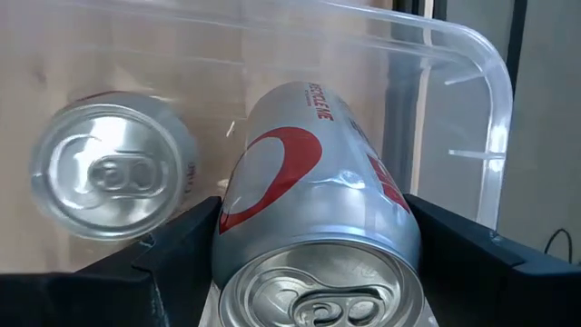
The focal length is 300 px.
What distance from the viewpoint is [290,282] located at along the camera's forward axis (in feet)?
0.272

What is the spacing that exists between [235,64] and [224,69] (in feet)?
0.033

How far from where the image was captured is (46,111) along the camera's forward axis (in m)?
0.217

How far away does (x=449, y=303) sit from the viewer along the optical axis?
0.285 feet

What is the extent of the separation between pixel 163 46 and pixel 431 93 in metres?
0.250

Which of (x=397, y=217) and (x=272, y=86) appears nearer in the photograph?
(x=397, y=217)

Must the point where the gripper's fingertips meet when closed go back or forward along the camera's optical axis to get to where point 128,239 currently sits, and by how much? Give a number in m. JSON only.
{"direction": "forward", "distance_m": 0.020}

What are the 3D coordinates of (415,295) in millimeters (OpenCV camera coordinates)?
(38, 39, 87)

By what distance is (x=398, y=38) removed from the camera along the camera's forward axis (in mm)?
278

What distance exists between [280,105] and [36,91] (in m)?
0.198

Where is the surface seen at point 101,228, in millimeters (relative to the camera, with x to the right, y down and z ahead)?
(-78, 27, 122)

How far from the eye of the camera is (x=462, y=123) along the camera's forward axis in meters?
0.306

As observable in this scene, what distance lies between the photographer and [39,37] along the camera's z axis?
21.1 centimetres

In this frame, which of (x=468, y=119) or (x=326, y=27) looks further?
(x=468, y=119)

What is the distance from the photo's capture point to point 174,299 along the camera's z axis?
0.243ft

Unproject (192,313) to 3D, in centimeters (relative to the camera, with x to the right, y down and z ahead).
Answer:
(-2.7, 4.3, 8.5)

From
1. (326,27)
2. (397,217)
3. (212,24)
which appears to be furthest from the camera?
(326,27)

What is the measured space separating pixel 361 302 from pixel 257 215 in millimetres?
41

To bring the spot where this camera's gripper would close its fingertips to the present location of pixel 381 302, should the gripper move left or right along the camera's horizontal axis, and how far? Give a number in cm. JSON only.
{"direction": "right", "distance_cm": 1.7}

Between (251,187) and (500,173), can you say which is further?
(500,173)

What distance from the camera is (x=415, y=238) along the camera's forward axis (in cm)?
8.8

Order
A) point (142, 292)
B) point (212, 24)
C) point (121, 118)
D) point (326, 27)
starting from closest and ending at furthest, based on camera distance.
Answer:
point (142, 292), point (121, 118), point (212, 24), point (326, 27)

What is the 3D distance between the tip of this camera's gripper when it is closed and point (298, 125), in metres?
0.034

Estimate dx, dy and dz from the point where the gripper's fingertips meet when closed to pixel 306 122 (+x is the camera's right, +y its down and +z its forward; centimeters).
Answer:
(-0.3, -3.5, 0.9)

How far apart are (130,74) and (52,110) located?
6.1cm

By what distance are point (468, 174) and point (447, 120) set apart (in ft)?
0.217

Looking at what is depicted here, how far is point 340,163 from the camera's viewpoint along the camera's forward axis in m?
0.095
